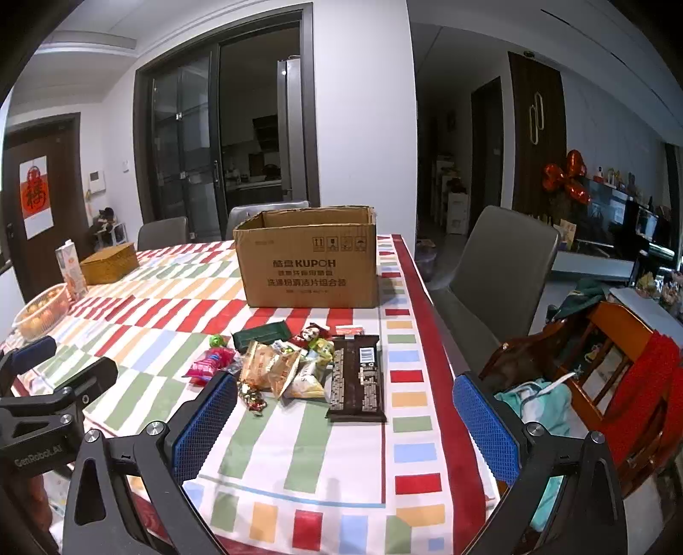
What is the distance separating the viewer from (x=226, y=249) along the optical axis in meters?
0.786

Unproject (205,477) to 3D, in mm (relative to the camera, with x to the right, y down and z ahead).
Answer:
(-131, 172, 177)

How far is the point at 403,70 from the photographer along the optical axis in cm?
107.7

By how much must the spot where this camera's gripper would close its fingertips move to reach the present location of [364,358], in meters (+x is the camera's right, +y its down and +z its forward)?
(0.022, 0.039, 0.174)

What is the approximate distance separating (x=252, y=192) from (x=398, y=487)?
3.814 m

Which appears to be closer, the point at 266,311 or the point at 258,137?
the point at 266,311

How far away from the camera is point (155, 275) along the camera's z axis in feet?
2.106

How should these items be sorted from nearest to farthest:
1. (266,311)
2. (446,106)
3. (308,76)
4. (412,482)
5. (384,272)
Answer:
(412,482) → (266,311) → (384,272) → (308,76) → (446,106)

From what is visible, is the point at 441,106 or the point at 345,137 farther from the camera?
the point at 441,106

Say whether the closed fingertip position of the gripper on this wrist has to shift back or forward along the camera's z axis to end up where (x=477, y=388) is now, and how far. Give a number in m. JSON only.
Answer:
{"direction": "back", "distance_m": 0.041}

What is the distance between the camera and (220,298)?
49.9 centimetres

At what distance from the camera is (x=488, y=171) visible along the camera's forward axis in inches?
101.30

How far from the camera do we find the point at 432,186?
3.772 m

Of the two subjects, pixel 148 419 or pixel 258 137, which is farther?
pixel 258 137

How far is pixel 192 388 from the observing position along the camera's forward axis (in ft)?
0.926

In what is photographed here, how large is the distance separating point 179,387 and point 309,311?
244 millimetres

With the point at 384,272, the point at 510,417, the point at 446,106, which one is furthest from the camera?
the point at 446,106

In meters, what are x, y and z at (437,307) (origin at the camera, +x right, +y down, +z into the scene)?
(0.317, 0.046, 0.871)

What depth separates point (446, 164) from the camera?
3394 millimetres

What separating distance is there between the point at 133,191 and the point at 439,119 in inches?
168.74

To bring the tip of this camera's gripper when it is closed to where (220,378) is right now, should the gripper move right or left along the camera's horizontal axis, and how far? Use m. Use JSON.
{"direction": "left", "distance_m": 0.051}

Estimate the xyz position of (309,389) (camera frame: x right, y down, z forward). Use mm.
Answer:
(-38, 101, 267)

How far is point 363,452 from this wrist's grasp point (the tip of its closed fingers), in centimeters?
14.1

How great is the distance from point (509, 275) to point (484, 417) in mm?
707

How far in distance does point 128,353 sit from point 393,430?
436 mm

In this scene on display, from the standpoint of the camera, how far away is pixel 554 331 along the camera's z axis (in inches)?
15.38

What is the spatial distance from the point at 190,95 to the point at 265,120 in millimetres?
1987
